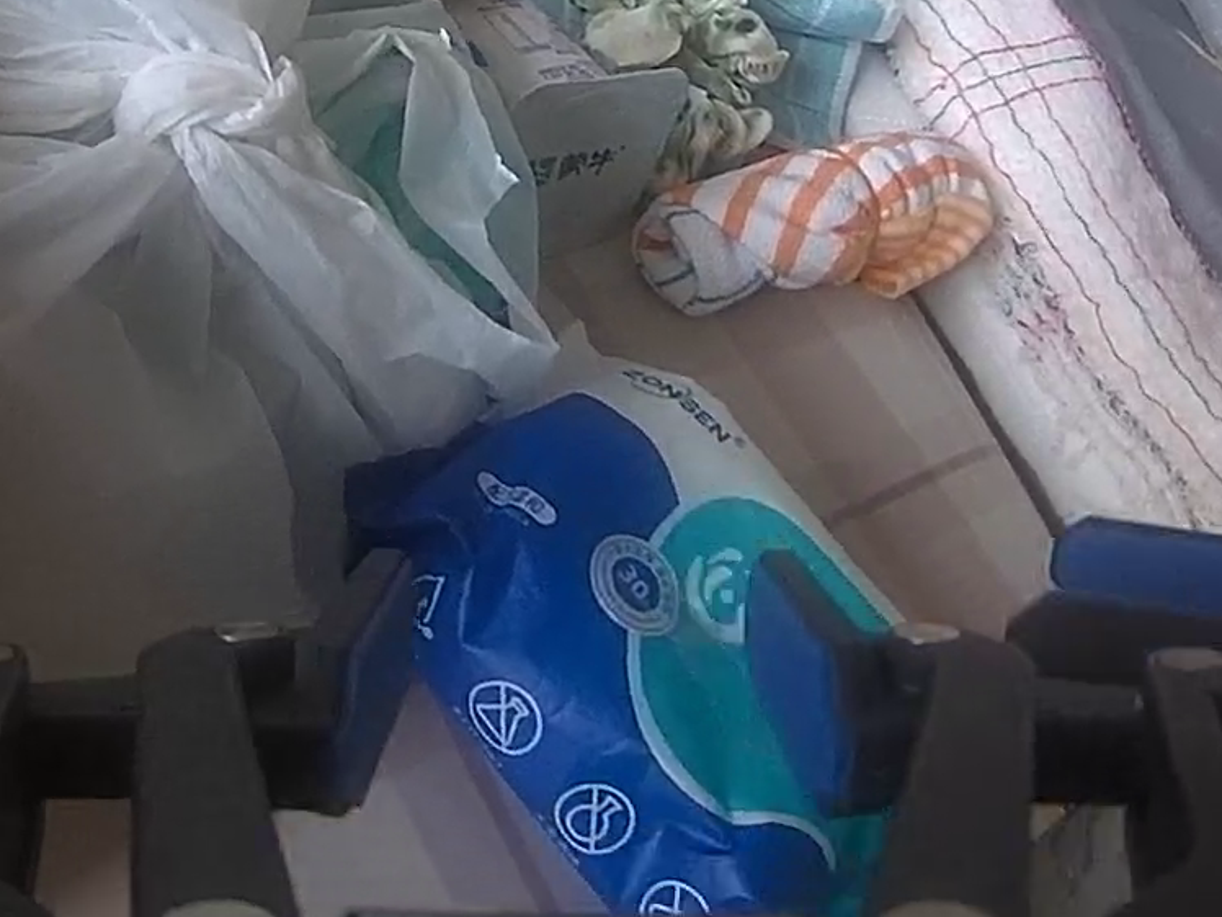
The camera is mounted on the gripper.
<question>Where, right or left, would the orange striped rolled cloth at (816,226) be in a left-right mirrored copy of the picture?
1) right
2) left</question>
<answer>2) left</answer>
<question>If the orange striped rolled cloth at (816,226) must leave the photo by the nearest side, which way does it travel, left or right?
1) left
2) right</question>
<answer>2) right</answer>
